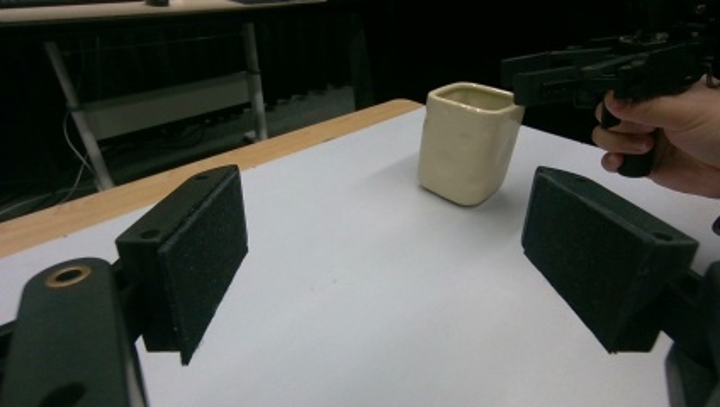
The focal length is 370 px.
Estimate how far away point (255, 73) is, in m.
1.74
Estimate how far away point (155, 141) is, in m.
2.00
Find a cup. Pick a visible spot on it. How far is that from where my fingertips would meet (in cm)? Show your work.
Where the fingertips would meet: pixel (376, 187), depth ~ 10.8 cm
Cup: pixel (472, 116), depth ~ 33.8 cm
Ahead = object depth - fingertip depth = 33.8 - 10.8 = 23.0 cm
Right of the fingertips ~ 9.9 cm
Down from the fingertips ~ -7.6 cm
Straight-line distance = sqrt(ahead**2 + right**2 + down**2) = sqrt(23.0**2 + 9.9**2 + (-7.6)**2) = 26.2 cm
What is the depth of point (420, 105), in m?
0.70
